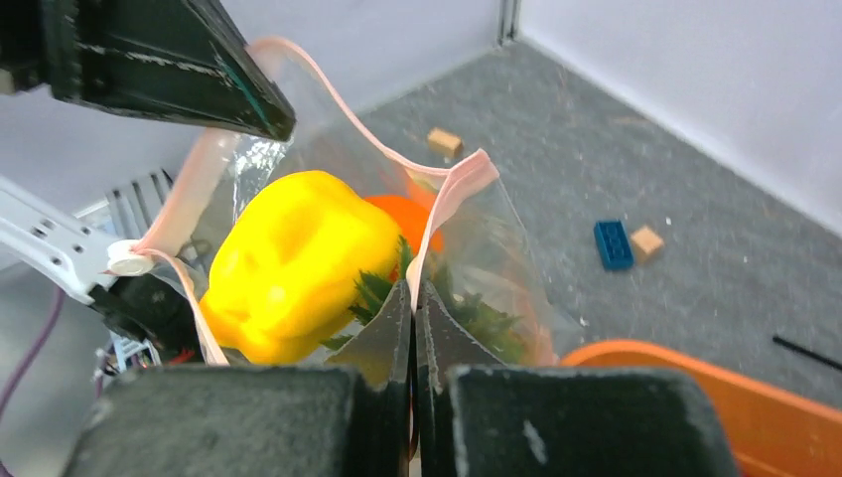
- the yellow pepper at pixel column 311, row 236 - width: 2 inches.
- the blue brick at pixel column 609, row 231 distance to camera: 22 inches.
